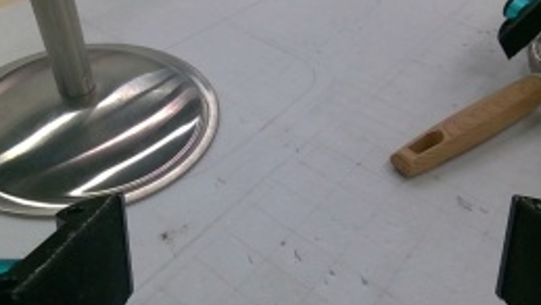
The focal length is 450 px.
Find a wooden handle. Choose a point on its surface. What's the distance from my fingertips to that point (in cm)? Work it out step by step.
Where the fingertips would meet: pixel (310, 220), depth ≈ 11.2 cm
Wooden handle: pixel (491, 113), depth ≈ 25.0 cm
Forward = object depth - fingertip depth = 25.0 - 11.2 = 13.8 cm
Right of the fingertips ≈ 11.4 cm
Down from the fingertips ≈ -5.1 cm
Total distance = sqrt(forward^2 + right^2 + down^2) = sqrt(13.8^2 + 11.4^2 + (-5.1)^2) = 18.6 cm
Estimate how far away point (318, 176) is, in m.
0.232
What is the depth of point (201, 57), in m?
0.303
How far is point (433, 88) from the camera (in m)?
0.292
